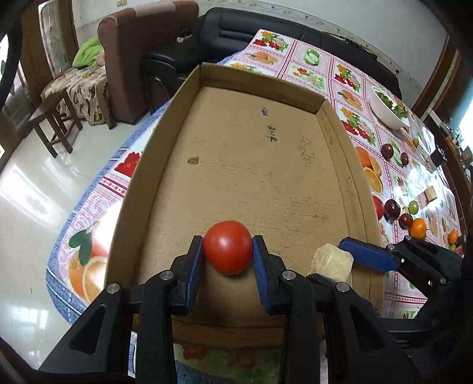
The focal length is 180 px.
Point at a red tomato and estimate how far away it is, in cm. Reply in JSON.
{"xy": [228, 247], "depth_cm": 10.1}
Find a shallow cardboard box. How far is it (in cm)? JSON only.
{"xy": [236, 165], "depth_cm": 16.5}
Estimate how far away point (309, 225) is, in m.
0.146
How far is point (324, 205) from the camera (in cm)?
16.0
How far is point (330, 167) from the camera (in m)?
0.188
